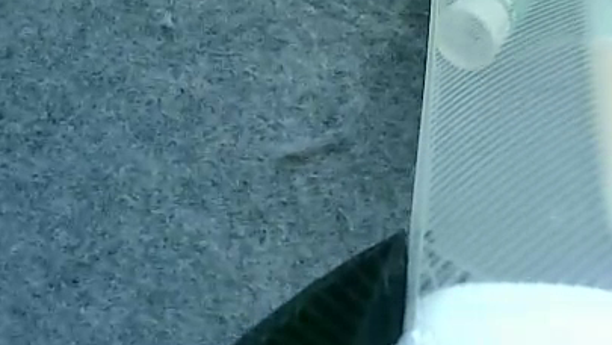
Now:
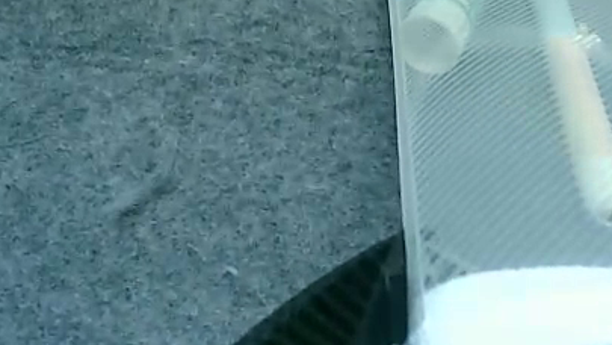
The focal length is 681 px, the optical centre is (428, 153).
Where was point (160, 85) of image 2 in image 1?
[368, 45]
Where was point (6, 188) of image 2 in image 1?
[181, 90]
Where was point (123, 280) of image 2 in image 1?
[263, 221]
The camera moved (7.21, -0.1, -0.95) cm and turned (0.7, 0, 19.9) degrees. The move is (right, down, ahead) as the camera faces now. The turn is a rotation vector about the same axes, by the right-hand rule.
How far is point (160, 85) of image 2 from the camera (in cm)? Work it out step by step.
In image 1: (368, 45)
Lens distortion: small
Corrected for the turn = (368, 45) rotated by (-0.7, 0, -19.9) degrees = (336, 80)
Disparity in x = 336 - 160 = 176 px
Pixels from centre = 336 - 428 = -92 px
Depth = (focal length × move right - pixels from centre × move ahead) / disparity = (681 × 7.21 - (-92) × (-0.95)) / 176 = (4910.01 - 87.4) / 176 = 4822.61 / 176 = 27.4 cm
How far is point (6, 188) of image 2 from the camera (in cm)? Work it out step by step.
In image 1: (181, 90)
Lens distortion: small
Corrected for the turn = (181, 90) rotated by (-0.7, 0, -19.9) degrees = (176, 186)
Disparity in x = 176 - 6 = 170 px
Pixels from centre = 176 - 428 = -252 px
Depth = (focal length × move right - pixels from centre × move ahead) / disparity = (681 × 7.21 - (-252) × (-0.95)) / 170 = (4910.01 - 239.4) / 170 = 4670.61 / 170 = 27.5 cm
